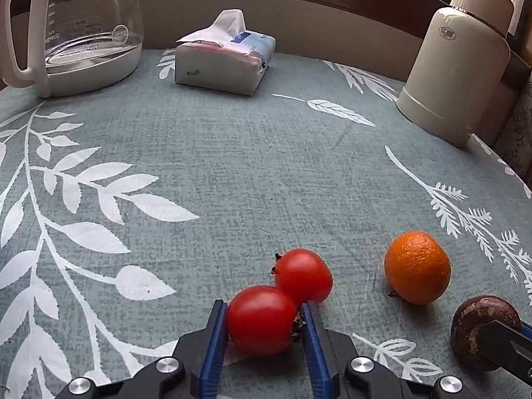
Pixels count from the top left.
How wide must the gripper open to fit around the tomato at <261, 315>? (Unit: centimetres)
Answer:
2.5 cm.
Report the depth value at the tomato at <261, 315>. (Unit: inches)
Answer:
4.3 in.
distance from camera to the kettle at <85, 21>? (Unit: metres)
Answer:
0.220 m.
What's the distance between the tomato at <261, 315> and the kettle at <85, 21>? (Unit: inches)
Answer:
13.9 in.
